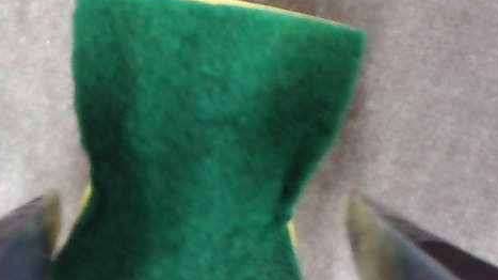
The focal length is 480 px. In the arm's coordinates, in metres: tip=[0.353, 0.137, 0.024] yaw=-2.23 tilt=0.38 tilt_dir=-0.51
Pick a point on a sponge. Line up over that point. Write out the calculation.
Sponge: pixel (207, 176)
Where the gripper would land: (204, 202)
Gap right in the picture ~ 0.002 m
Gap up in the picture ~ 0.010 m
Picture right, in the arm's axes = (cos(yaw), sin(yaw)) = (cos(-2.23), sin(-2.23)) = (-0.612, -0.790)
Picture up, in the arm's axes = (-sin(yaw), cos(yaw)) = (0.790, -0.612)
Move = gap right * picture right + gap up * picture up = 0.002 * (-0.612, -0.790) + 0.010 * (0.790, -0.612) = (0.007, -0.008) m
New position = tip + move = (0.353, 0.137) + (0.007, -0.008) = (0.360, 0.129) m
Length of the move = sqrt(0.007**2 + (-0.008)**2) = 0.011 m
Lined up to begin with (within 0.02 m)? 0.011 < 0.02, so yes
